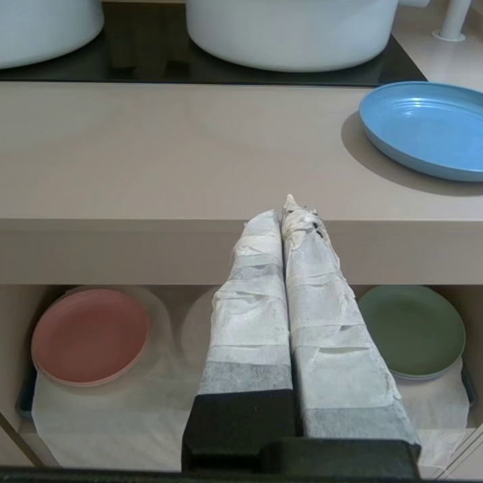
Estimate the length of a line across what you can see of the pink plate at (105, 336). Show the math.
Real span ≈ 19.1 cm
Endpoints: (32, 336), (148, 336)
Span in the image = 148 − 32 = 116 px
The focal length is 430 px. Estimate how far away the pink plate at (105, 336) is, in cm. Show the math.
Distance from the camera = focal length × real span ÷ span in the image = 430 × 19.1 ÷ 116 = 70.8 cm
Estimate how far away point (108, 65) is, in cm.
58.4
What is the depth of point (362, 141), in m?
0.47
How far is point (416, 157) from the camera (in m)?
0.41
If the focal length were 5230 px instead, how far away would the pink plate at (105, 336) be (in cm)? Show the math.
Distance from the camera = focal length × real span ÷ span in the image = 5230 × 19.1 ÷ 116 = 861.1 cm
